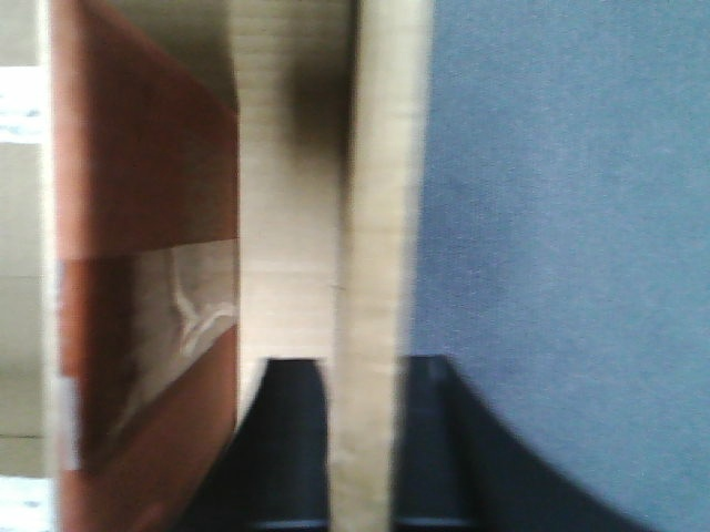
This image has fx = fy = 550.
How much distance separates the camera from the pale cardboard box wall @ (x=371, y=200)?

6.5 cm

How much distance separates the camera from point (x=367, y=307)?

6.8 cm

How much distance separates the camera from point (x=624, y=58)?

25.9 cm

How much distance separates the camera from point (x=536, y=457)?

7.6 cm

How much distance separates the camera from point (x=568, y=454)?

25.7 cm

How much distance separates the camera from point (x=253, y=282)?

22.6 cm

